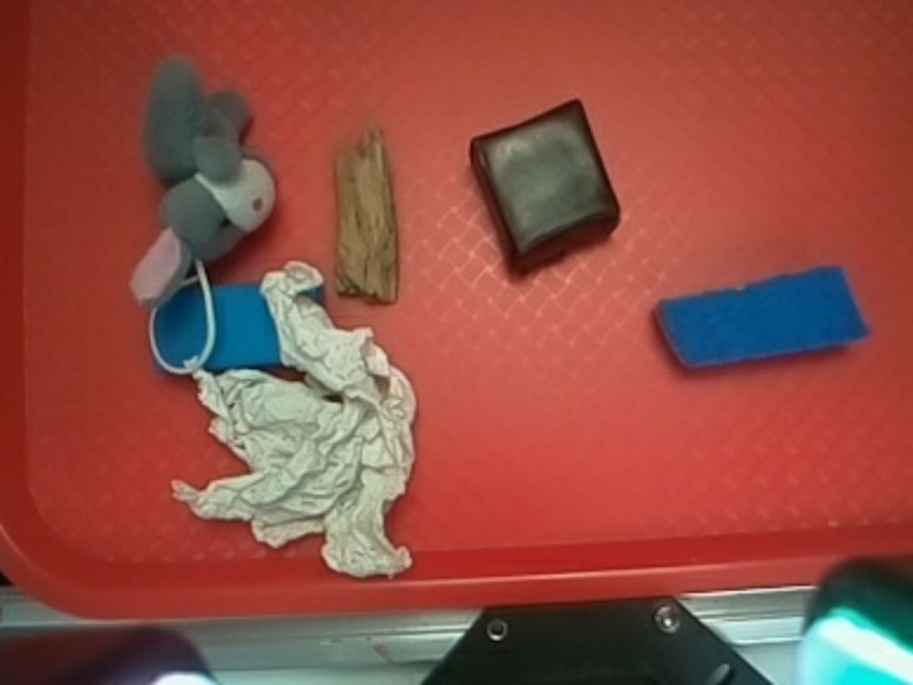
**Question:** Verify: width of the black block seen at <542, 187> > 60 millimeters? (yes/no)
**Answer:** No

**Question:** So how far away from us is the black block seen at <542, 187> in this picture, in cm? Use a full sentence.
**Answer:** In camera coordinates, the black block seen at <542, 187> has a depth of 28.3 centimeters.

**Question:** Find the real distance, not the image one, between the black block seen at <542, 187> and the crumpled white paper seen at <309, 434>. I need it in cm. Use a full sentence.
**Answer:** The crumpled white paper seen at <309, 434> lies at a distance from the black block seen at <542, 187> of about 12.5 centimeters.

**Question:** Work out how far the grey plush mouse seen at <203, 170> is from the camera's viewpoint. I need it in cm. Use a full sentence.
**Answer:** In camera coordinates, the grey plush mouse seen at <203, 170> has a depth of 27.6 centimeters.

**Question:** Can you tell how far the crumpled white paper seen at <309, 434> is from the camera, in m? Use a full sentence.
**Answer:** The z-distance from the camera to the crumpled white paper seen at <309, 434> is 0.287 meters.

